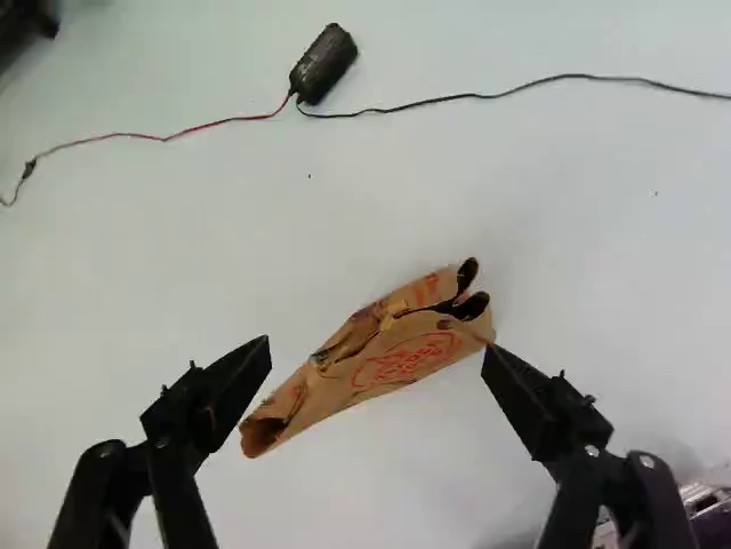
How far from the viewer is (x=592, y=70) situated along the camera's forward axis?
20.60 inches

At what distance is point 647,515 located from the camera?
84 millimetres

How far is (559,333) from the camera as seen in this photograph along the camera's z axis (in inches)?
20.91

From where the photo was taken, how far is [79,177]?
3.281 feet

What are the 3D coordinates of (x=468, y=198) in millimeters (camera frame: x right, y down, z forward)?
(201, -189, 590)

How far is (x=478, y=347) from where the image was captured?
524 millimetres

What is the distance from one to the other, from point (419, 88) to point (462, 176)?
9.31 inches

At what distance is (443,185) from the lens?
0.61 meters

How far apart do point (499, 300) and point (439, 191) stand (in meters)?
0.27

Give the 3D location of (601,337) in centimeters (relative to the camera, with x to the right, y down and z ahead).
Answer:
(42.5, 9.8, 50.9)

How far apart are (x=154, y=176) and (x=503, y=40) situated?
3.453ft

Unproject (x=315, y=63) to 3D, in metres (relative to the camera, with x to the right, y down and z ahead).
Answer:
(-0.145, -0.540, 0.656)

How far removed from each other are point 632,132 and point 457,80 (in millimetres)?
360

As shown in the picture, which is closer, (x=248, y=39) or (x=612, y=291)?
(x=612, y=291)

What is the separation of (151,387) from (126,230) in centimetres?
52.9

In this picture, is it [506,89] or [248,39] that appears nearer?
[506,89]

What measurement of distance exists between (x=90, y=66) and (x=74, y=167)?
1.319 ft

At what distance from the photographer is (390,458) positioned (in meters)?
0.62

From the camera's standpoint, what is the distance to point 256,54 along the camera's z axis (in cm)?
76.9

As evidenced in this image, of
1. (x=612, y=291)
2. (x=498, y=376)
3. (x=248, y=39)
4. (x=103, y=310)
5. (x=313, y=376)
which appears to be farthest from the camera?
(x=103, y=310)

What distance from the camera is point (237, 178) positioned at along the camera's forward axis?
77.9 cm

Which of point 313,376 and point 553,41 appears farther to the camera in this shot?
point 553,41

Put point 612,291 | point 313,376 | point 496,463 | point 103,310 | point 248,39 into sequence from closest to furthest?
point 313,376, point 612,291, point 496,463, point 248,39, point 103,310
